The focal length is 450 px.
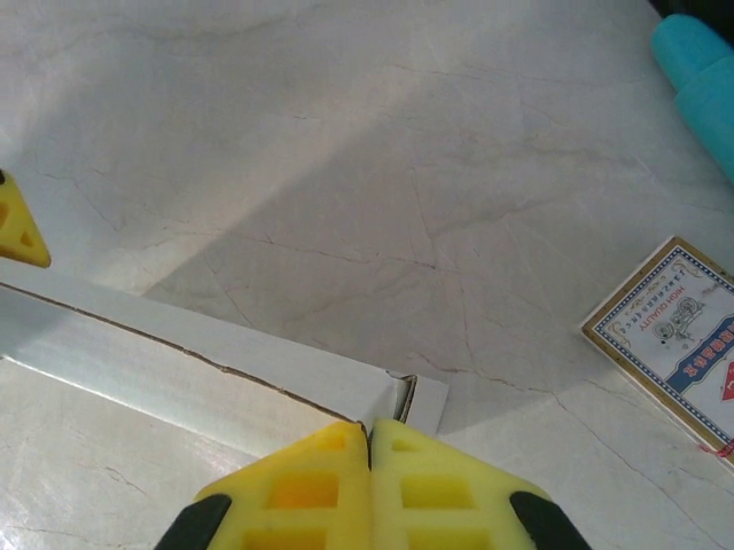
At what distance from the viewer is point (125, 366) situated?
117 mm

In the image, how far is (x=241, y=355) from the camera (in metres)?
0.11

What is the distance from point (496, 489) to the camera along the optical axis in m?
0.06

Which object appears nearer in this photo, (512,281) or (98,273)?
(512,281)

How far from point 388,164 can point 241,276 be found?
0.11m

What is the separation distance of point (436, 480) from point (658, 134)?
0.23 meters

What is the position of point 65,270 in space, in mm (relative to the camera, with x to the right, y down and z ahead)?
(-198, -4, 300)

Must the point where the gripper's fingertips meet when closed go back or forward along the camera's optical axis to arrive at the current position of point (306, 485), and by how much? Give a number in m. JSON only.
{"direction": "back", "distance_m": 0.022}

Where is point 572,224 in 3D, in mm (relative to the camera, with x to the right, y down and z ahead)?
(105, -26, 224)

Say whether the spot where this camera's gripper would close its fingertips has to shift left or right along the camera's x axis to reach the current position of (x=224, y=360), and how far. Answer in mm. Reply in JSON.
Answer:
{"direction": "left", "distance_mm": 34}

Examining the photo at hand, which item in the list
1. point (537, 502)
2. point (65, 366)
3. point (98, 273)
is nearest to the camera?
point (537, 502)

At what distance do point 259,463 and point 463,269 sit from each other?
17.8cm

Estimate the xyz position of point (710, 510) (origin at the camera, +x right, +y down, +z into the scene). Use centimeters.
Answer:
(14.6, 9.8, 18.7)

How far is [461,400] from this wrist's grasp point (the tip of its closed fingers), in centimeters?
13.9

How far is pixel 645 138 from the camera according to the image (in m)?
0.22

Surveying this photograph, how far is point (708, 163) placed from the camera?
0.700 feet

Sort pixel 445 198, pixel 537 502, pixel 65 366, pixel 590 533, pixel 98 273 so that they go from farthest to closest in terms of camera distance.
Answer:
pixel 98 273
pixel 445 198
pixel 590 533
pixel 65 366
pixel 537 502

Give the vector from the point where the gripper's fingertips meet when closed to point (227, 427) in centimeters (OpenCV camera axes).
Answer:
(-3.4, 0.1, 1.5)

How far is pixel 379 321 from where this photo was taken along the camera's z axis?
0.784 ft

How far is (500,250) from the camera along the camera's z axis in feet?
0.76

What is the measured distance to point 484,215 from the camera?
23.6 centimetres

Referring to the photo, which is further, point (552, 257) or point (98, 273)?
point (98, 273)

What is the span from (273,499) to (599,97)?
249 mm

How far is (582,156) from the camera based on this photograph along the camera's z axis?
229 millimetres

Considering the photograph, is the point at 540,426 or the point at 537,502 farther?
the point at 540,426

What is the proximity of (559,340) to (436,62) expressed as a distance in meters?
0.17

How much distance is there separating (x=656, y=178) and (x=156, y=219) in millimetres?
286
